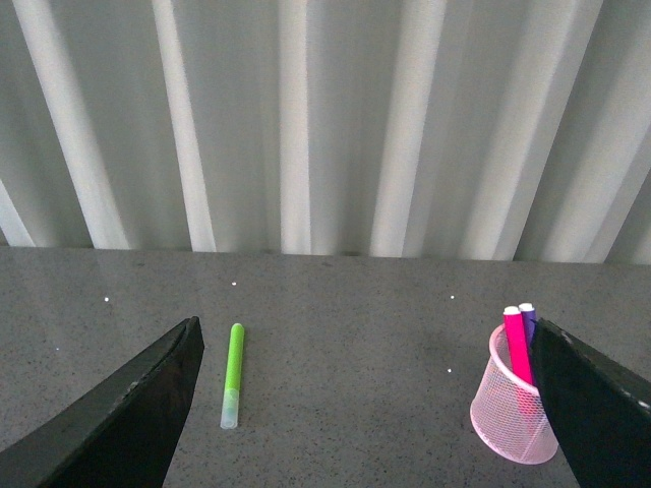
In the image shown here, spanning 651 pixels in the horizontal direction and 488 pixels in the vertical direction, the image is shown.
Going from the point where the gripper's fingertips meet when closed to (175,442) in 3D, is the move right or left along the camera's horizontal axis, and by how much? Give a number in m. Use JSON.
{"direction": "left", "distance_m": 0.041}

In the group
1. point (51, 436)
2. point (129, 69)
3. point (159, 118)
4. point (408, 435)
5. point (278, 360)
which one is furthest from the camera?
point (159, 118)

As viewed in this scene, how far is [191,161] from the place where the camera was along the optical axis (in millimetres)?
557

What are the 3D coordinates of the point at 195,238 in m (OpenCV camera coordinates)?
(-0.206, -0.019, 0.645)

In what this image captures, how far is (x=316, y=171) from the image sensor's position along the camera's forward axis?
57.5cm

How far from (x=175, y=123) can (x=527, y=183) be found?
50.7 cm

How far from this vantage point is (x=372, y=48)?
526mm

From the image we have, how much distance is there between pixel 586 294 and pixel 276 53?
0.564 meters

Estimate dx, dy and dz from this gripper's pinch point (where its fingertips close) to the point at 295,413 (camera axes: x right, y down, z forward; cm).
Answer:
(-3.9, 14.2, 30.3)

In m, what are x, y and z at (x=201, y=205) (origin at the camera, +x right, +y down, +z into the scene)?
(-0.182, -0.065, 0.598)

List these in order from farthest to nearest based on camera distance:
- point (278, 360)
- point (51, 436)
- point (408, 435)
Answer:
point (278, 360) > point (408, 435) > point (51, 436)

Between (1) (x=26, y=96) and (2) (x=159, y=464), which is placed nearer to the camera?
(2) (x=159, y=464)

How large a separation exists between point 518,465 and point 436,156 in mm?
394

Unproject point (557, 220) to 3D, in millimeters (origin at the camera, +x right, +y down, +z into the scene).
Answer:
(381, -49, 661)

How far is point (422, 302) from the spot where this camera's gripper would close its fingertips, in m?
0.490

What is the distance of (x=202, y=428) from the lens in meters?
0.384

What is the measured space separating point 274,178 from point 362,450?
1.338 feet

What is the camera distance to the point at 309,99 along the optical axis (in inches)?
20.28

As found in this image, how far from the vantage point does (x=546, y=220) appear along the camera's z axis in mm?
672

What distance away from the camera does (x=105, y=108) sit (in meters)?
0.543

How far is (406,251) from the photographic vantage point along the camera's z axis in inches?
26.33

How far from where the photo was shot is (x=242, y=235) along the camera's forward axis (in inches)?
26.31

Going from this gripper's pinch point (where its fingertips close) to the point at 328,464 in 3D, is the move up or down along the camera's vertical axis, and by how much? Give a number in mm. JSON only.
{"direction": "down", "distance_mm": 170}

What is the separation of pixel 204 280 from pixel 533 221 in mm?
538

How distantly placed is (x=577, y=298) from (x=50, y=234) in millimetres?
832

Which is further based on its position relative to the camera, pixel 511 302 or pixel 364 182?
pixel 364 182

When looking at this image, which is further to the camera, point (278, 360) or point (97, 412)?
point (278, 360)
